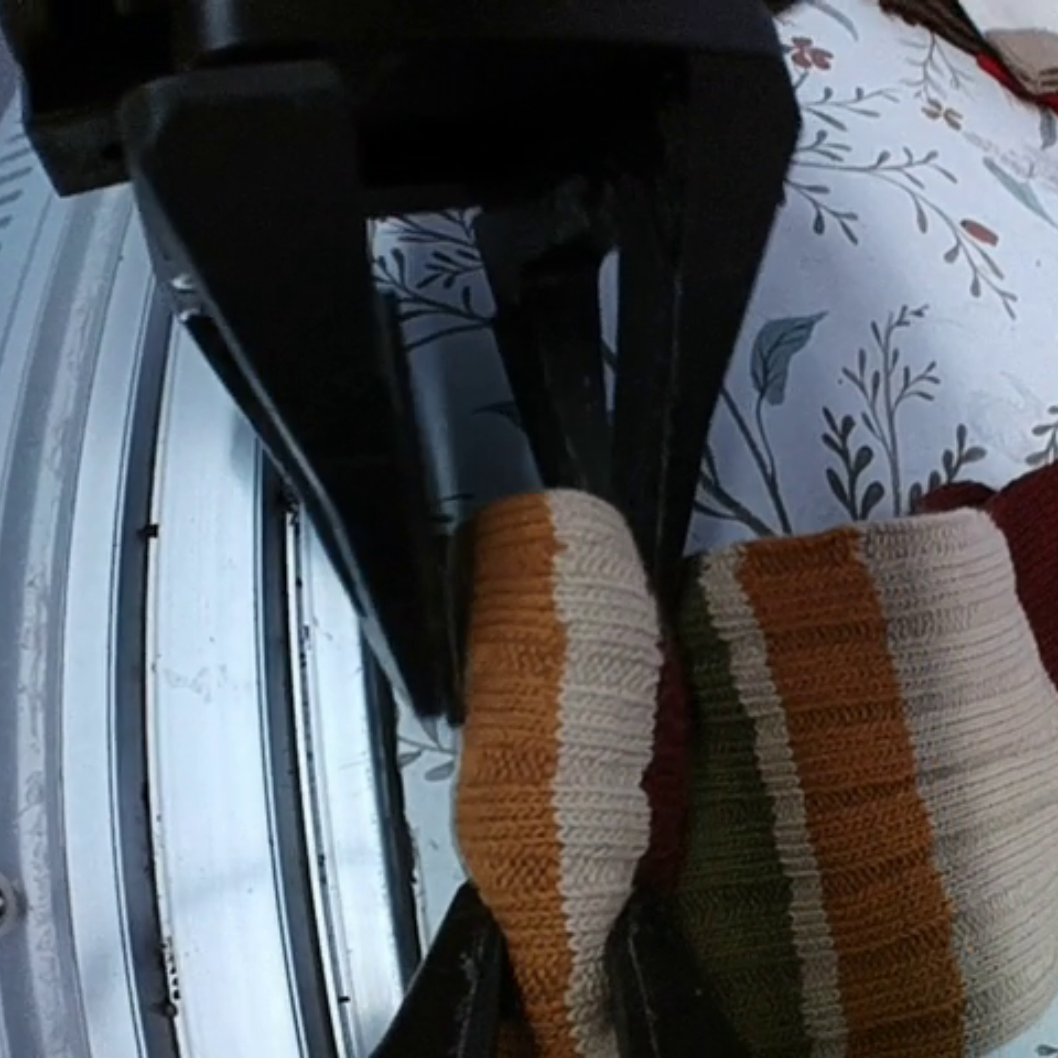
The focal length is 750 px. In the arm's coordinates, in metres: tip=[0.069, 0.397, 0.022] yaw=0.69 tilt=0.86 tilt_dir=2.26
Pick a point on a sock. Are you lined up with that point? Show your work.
Sock: pixel (973, 781)
Going straight down, the gripper lands at: (557, 900)
Offset right in the picture ≈ 0.059 m
Offset up in the picture ≈ 0.012 m
Picture right, in the arm's axes = (cos(yaw), sin(yaw)) = (cos(0.69), sin(0.69)) = (0.771, 0.637)
Picture up, in the arm's axes = (-sin(yaw), cos(yaw)) = (-0.637, 0.771)
Move = offset right × picture right + offset up × picture up = 0.059 × (0.771, 0.637) + 0.012 × (-0.637, 0.771) = (0.038, 0.047) m
New position = tip + move = (0.069, 0.397) + (0.038, 0.047) = (0.107, 0.444) m
Distance to move = √(0.038² + 0.047²) = 0.060 m
Lined up (within 0.02 m)? 0.060 ≥ 0.02, so no
